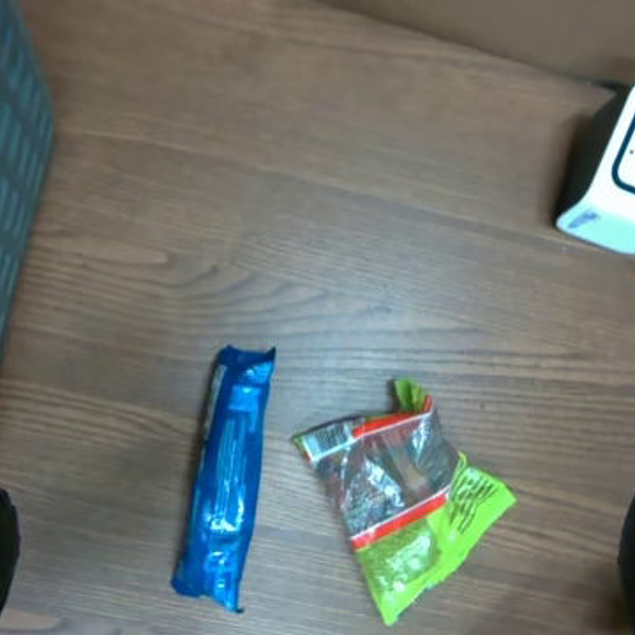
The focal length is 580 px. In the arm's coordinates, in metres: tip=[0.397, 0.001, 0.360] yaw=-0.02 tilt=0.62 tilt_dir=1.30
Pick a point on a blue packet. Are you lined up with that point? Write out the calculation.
Blue packet: pixel (224, 500)
Spot straight below the gripper: (229, 427)
Offset right in the image ≈ -0.002 m
Offset up in the image ≈ -0.051 m
Image right, in the arm's axes = (cos(yaw), sin(yaw)) = (cos(-0.02), sin(-0.02)) = (1.000, -0.020)
Image up, in the arm's axes = (-sin(yaw), cos(yaw)) = (0.020, 1.000)
Move = offset right × image right + offset up × image up = -0.002 × (1.000, -0.020) + (-0.051) × (0.020, 1.000) = (-0.003, -0.051) m
Target = tip + move = (0.397, 0.001) + (-0.003, -0.051) = (0.394, -0.050) m
Distance to move = √((-0.003)² + (-0.051)²) = 0.051 m
Lined up (within 0.02 m)? 0.051 ≥ 0.02, so no
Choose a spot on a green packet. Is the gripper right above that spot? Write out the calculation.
Green packet: pixel (420, 503)
Spot straight below the gripper: (229, 427)
Offset right in the image ≈ 0.142 m
Offset up in the image ≈ -0.055 m
Image right, in the arm's axes = (cos(yaw), sin(yaw)) = (cos(-0.02), sin(-0.02)) = (1.000, -0.020)
Image up, in the arm's axes = (-sin(yaw), cos(yaw)) = (0.020, 1.000)
Move = offset right × image right + offset up × image up = 0.142 × (1.000, -0.020) + (-0.055) × (0.020, 1.000) = (0.141, -0.058) m
Target = tip + move = (0.397, 0.001) + (0.141, -0.058) = (0.538, -0.057) m
Distance to move = √(0.141² + (-0.058)²) = 0.152 m
Lined up (within 0.02 m)? 0.152 ≥ 0.02, so no
